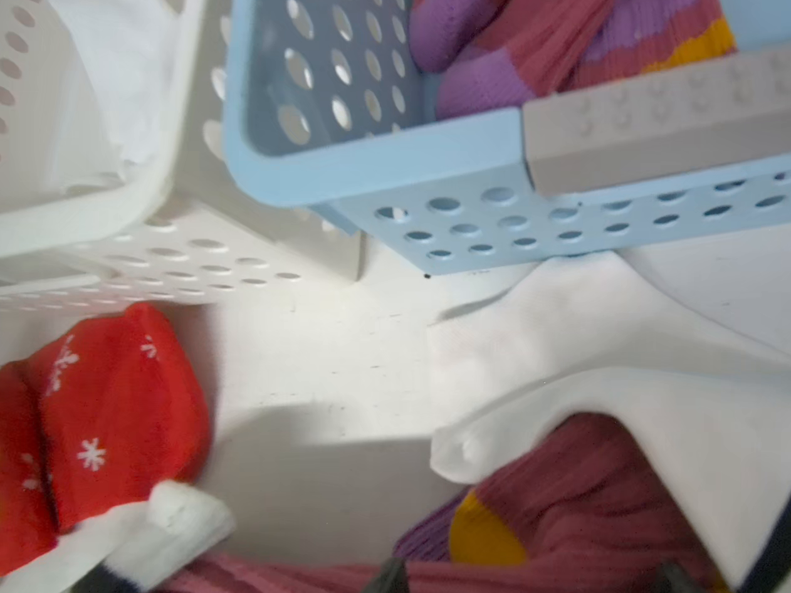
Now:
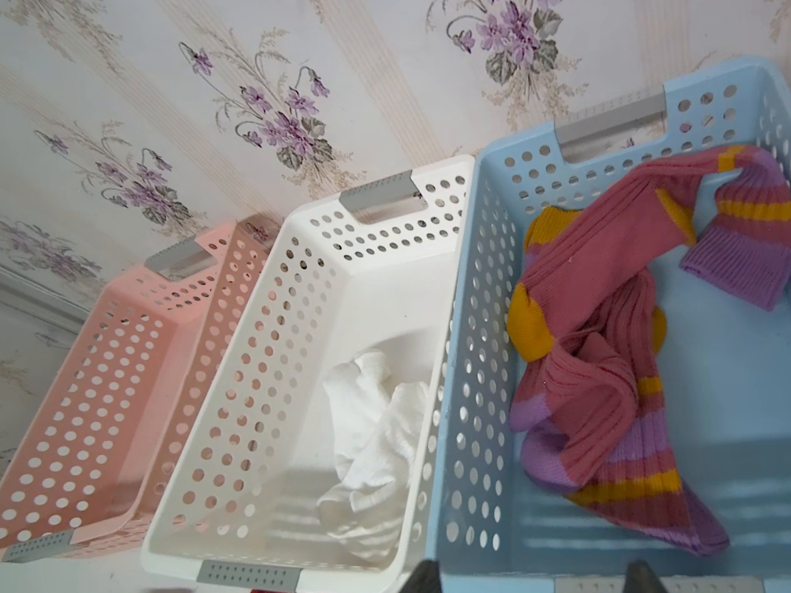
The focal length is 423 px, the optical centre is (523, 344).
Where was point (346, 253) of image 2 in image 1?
out of view
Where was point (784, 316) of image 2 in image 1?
out of view
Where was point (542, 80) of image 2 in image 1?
out of view
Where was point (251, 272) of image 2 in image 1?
out of view
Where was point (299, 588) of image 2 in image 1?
out of view
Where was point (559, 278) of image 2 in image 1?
out of view
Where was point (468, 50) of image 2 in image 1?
out of view
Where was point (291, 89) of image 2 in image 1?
out of view
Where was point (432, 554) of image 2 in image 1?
[236, 128]
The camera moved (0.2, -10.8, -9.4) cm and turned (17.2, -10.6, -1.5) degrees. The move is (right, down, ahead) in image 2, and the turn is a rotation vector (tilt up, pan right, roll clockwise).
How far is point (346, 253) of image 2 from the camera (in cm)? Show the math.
Same point in image 1: out of view, so can't triangulate
Estimated depth ≈ 44.2 cm
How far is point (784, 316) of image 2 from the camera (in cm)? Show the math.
Same point in image 1: out of view, so can't triangulate
Estimated depth ≈ 27.4 cm
